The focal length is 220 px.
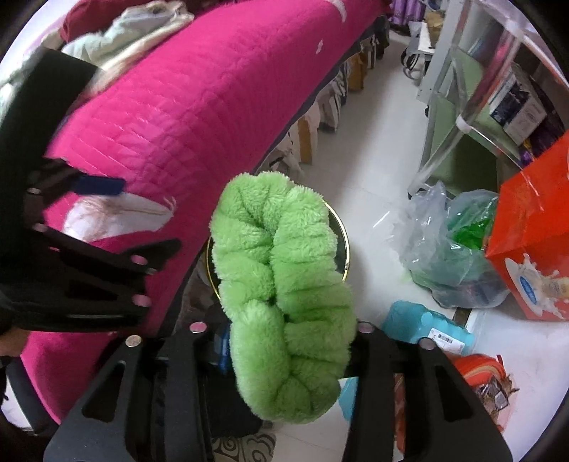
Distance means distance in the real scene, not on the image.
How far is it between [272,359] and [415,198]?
608 mm

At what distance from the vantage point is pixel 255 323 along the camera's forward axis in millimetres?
68

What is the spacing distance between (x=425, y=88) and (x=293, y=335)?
1018mm

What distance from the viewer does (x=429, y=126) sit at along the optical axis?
1.699 feet

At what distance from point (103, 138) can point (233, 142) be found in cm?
16.9

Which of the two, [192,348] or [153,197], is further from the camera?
[153,197]

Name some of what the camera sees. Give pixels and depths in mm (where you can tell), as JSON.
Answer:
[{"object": "bin", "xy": [343, 241]}, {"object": "fluffy green cloth", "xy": [285, 283], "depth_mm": 75}]

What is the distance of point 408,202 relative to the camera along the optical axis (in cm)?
58.6

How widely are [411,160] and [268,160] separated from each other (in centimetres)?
50.9

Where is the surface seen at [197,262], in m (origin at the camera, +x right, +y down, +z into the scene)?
(-0.155, 0.053, 0.384)

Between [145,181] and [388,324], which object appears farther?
[388,324]

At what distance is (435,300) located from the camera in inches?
19.81

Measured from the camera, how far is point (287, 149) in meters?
0.469

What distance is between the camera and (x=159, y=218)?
8.42 inches

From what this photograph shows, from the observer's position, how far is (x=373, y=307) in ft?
1.750

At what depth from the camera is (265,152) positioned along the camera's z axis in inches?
15.69

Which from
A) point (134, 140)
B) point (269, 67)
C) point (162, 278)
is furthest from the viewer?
point (162, 278)

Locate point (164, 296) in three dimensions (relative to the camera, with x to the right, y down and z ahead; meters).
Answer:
(-0.189, 0.103, 0.310)
